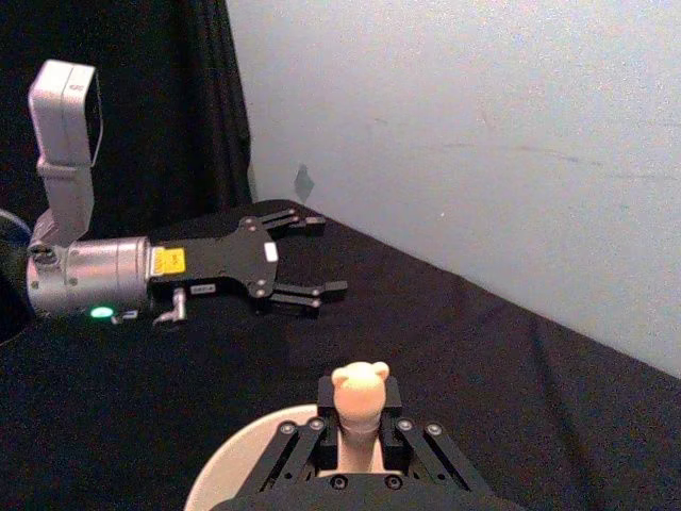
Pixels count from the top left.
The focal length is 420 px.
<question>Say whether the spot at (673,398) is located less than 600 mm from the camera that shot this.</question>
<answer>yep</answer>
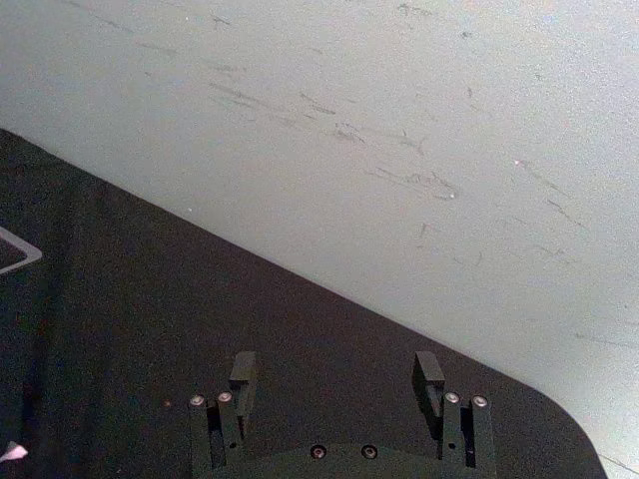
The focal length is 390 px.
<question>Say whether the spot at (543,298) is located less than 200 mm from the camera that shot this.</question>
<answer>nope</answer>
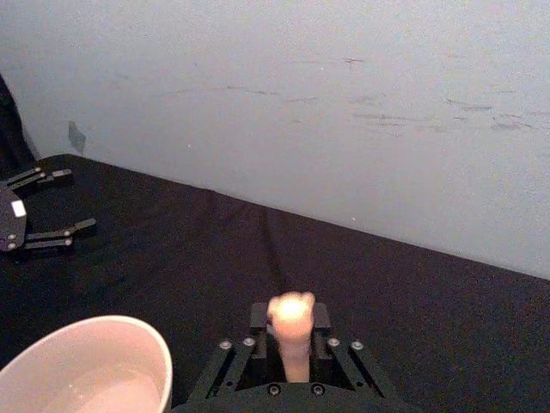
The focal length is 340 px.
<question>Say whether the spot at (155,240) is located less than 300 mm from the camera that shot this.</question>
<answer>nope</answer>
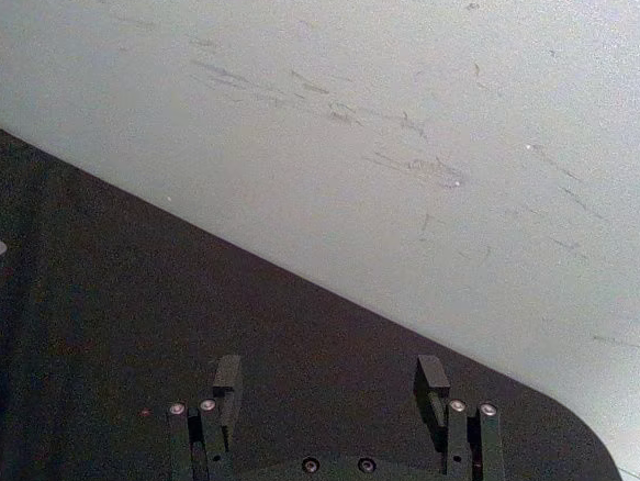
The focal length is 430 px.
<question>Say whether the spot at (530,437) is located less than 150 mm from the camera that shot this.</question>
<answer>nope</answer>
